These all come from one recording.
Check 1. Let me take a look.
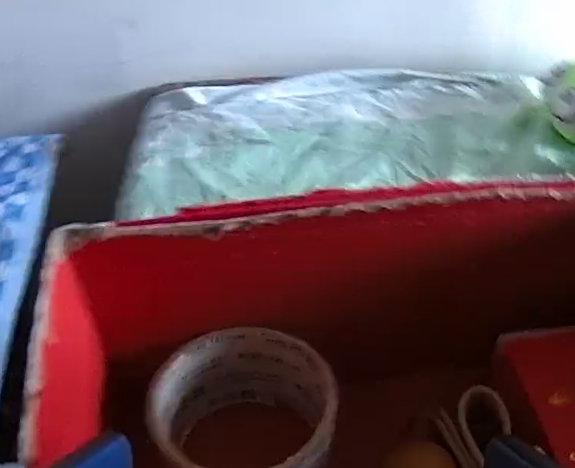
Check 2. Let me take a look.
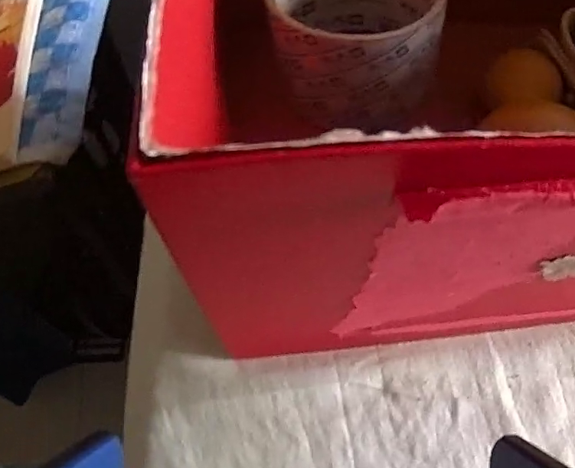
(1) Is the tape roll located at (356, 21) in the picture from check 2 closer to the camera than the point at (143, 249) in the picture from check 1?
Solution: No.
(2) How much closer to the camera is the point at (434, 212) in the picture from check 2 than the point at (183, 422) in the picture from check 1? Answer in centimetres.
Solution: 15.9 cm.
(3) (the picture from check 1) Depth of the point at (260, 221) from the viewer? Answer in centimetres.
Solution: Approximately 22.7 cm.
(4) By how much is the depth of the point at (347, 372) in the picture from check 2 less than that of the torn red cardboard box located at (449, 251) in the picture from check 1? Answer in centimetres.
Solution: 3.9 cm.
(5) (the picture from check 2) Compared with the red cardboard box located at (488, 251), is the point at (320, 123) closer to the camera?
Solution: No.
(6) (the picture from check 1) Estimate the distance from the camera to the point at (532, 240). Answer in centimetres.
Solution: Approximately 26.0 cm.
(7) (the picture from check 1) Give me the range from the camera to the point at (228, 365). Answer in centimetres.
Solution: Approximately 27.8 cm.
